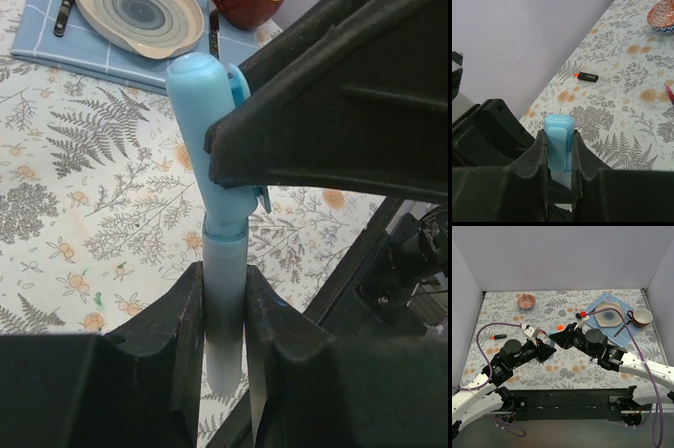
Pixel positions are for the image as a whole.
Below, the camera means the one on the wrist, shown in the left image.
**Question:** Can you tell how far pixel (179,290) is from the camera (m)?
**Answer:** Approximately 0.109 m.

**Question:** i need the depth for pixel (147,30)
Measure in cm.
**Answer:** That's 52.7 cm.

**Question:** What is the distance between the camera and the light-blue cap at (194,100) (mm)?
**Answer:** It's 83 mm away.

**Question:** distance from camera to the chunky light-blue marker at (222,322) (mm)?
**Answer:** The chunky light-blue marker at (222,322) sits about 126 mm away.

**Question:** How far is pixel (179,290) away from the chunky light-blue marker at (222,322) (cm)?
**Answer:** I'd say 2.5 cm.

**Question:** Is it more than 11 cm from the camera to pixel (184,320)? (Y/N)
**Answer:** N

